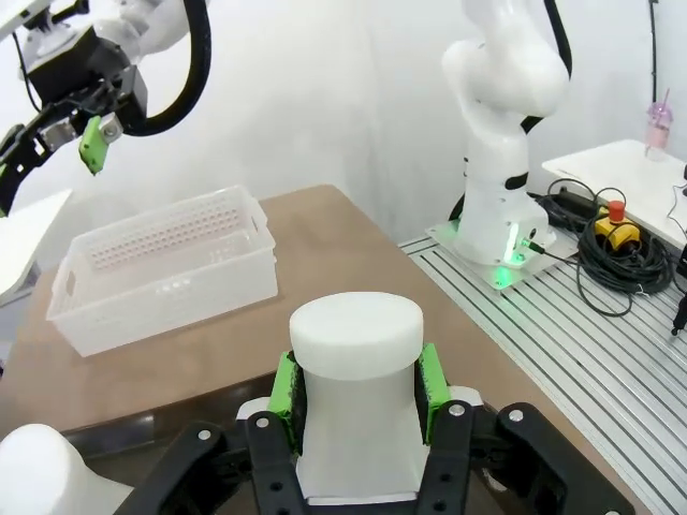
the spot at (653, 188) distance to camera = 83.4 centimetres
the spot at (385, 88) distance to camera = 125.0 centimetres
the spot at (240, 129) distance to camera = 118.2 centimetres
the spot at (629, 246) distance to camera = 64.1 centimetres
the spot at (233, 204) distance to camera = 57.3 centimetres
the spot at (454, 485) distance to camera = 7.5 centimetres
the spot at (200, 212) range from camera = 55.9 centimetres
